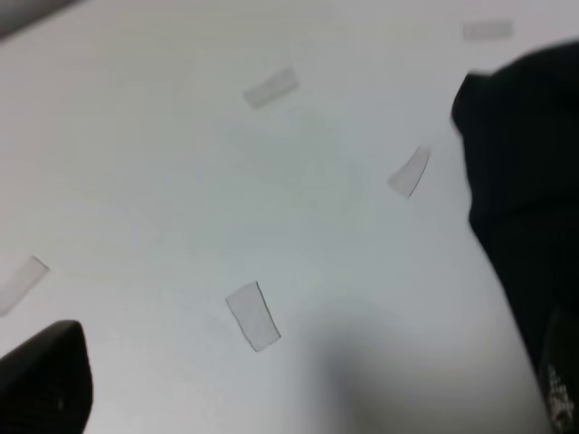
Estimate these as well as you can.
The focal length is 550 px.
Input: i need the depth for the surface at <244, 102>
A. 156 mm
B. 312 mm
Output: B.
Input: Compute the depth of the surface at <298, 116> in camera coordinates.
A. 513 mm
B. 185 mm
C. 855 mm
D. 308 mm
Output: D.
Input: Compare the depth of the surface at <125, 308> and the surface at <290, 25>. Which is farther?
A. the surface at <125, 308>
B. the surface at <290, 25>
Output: B.
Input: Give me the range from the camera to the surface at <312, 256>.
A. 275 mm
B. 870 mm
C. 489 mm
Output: A.
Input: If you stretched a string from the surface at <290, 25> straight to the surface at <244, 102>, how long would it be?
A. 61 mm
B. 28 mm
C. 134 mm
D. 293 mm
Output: A.
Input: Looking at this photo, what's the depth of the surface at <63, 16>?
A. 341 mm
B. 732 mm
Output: A.
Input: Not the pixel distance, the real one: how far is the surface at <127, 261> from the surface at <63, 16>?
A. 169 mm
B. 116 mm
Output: A.
